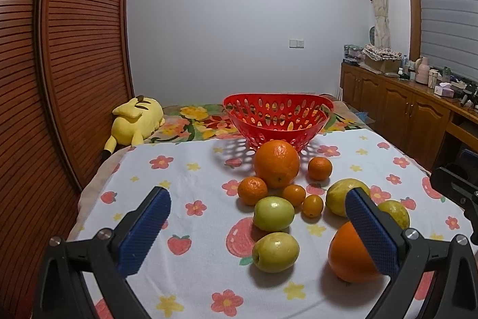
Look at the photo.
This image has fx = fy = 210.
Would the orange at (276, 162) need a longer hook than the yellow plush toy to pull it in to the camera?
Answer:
no
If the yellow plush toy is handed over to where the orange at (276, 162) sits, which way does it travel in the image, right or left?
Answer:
right
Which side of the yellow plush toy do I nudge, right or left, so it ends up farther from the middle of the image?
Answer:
right
